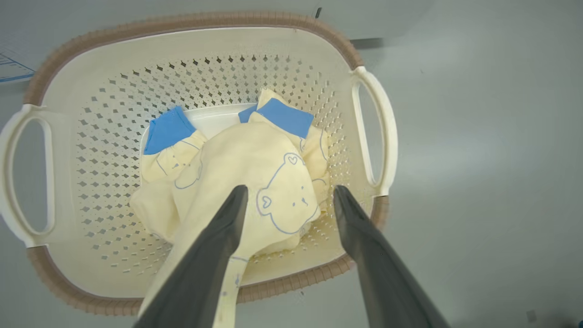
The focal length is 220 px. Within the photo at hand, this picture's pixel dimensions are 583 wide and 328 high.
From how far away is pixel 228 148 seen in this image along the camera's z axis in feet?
0.700

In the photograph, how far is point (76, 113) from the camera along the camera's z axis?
0.675 ft

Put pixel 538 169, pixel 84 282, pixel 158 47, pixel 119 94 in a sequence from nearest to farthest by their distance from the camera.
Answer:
pixel 84 282 < pixel 158 47 < pixel 119 94 < pixel 538 169

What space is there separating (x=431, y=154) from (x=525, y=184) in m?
0.197

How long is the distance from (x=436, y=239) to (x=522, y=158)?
233 millimetres

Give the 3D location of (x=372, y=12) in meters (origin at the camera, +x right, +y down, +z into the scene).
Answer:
(0.099, -0.179, 0.263)

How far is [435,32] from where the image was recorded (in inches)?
15.71

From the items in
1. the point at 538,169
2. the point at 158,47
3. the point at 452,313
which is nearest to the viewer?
the point at 158,47

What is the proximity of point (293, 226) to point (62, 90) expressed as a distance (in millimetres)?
237

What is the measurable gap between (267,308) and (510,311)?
40.6 centimetres

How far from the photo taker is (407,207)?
0.350 metres

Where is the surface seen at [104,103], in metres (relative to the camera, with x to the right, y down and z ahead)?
(-0.195, -0.060, 0.228)

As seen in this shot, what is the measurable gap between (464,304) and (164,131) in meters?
0.520

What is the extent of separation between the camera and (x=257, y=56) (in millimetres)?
233

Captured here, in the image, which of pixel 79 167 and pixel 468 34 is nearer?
pixel 79 167

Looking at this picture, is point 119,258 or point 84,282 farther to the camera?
point 119,258

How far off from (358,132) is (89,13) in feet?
0.912

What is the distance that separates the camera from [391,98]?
36.9 centimetres

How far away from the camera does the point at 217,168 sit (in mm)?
200

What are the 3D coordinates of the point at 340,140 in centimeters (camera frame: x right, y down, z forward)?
(5.5, -2.2, 24.3)

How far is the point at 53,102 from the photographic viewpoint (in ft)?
0.598

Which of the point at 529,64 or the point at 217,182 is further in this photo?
the point at 529,64

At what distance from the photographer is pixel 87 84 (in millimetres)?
204
